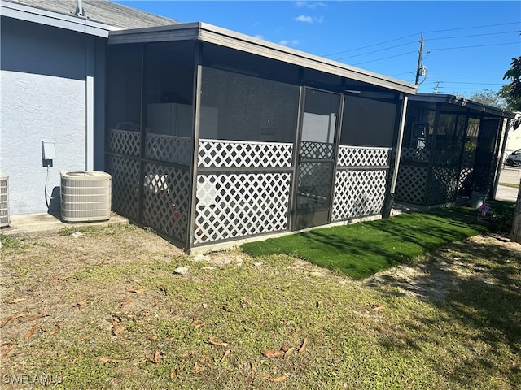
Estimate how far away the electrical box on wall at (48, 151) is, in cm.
603.5
